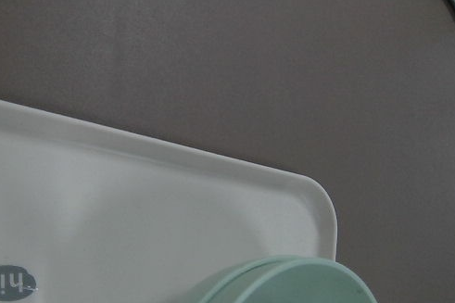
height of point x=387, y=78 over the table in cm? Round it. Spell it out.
Zero centimetres.
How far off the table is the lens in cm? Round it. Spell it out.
Twenty-one centimetres.
